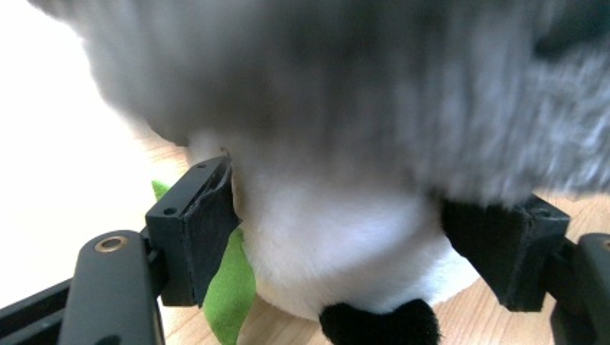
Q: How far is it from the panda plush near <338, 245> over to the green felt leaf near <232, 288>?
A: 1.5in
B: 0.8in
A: A
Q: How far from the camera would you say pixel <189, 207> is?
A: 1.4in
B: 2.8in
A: B
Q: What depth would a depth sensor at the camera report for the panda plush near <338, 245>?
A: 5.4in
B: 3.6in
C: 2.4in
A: B
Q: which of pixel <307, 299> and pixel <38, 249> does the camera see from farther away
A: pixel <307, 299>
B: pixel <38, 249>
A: B
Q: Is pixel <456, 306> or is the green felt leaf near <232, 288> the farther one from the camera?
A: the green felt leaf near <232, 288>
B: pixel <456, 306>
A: B
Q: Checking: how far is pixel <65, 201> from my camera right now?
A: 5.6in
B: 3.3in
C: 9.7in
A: A
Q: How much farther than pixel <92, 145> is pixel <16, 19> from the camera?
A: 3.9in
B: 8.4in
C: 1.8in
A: C
